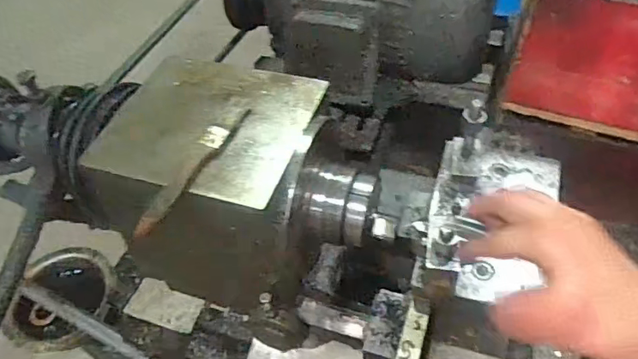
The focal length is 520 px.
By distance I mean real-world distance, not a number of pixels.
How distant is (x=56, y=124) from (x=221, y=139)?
0.615 ft

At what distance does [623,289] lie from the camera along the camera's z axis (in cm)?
29.0

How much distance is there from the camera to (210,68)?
1.661 feet

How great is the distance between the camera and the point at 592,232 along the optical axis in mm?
310

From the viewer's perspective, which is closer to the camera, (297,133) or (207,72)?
(297,133)

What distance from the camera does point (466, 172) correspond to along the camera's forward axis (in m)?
0.518

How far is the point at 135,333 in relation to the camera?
66.4 cm

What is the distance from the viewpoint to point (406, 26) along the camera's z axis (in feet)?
2.166

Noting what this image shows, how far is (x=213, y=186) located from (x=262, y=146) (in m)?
0.056

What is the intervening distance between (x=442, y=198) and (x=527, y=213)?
0.194 meters

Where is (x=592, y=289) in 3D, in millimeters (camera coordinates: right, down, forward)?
(151, 60, 288)

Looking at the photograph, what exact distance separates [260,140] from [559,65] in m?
0.337

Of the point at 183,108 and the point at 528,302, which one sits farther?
the point at 183,108

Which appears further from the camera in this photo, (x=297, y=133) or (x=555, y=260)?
(x=297, y=133)

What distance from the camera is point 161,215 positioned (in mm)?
399

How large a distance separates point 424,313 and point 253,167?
198mm

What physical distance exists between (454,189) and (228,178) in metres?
0.230

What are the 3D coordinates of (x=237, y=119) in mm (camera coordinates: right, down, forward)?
(-71, -52, 455)

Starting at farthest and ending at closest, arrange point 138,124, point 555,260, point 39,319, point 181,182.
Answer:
point 39,319, point 138,124, point 181,182, point 555,260

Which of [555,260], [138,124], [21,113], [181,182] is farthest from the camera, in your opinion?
[21,113]

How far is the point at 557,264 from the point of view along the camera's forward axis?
11.63 inches

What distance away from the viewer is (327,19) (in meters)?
0.631

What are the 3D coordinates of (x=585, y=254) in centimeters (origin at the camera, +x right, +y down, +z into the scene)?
(15.1, 4.3, 29.6)
